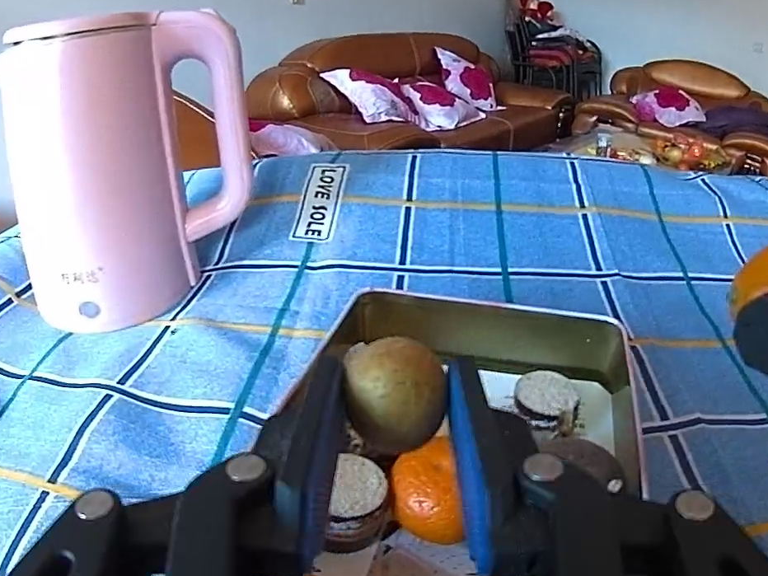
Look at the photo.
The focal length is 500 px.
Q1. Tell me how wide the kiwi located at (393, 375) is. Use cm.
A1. 2.2

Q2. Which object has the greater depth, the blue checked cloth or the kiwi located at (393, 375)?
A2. blue checked cloth

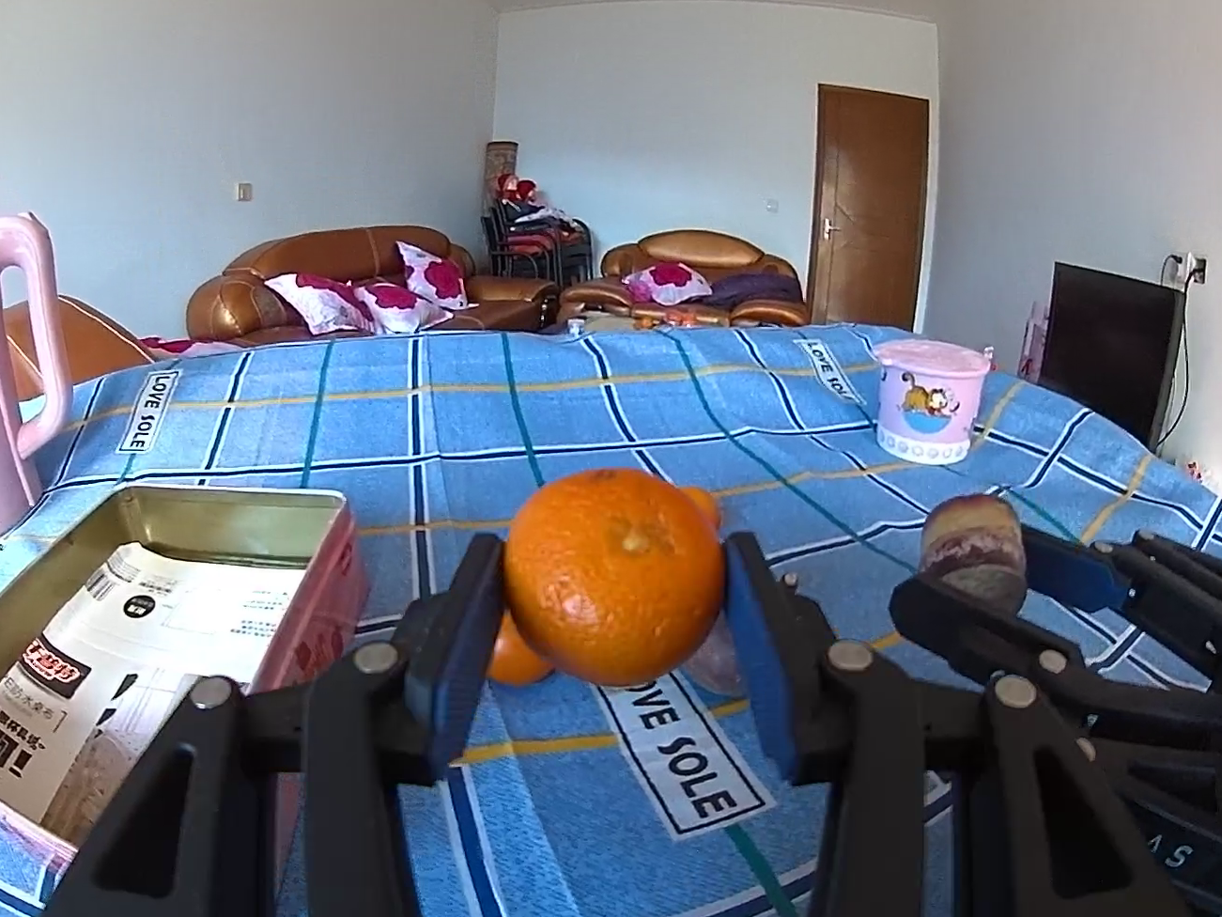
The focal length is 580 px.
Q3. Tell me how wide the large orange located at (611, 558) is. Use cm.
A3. 4.2

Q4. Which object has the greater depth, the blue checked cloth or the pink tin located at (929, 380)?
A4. pink tin

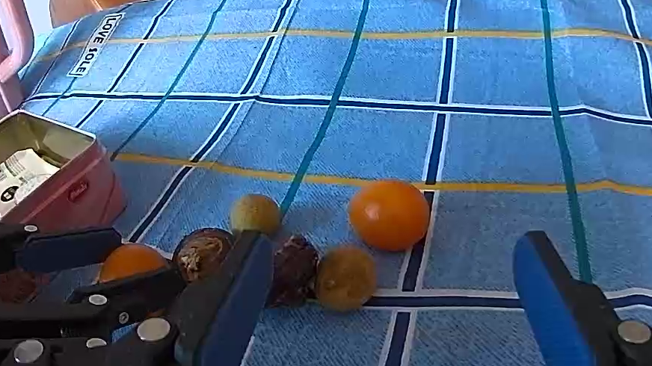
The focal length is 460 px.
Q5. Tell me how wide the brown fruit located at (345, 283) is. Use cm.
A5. 2.4

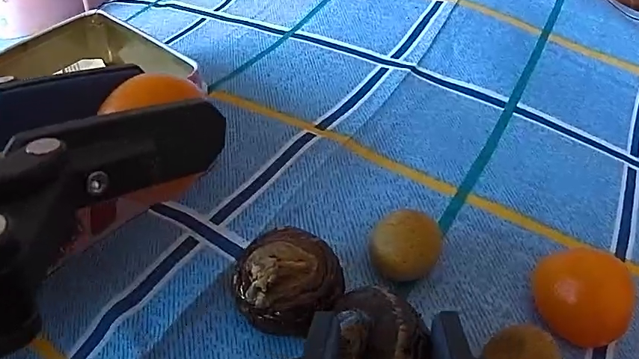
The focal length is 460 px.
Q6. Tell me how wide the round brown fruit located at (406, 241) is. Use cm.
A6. 2.6

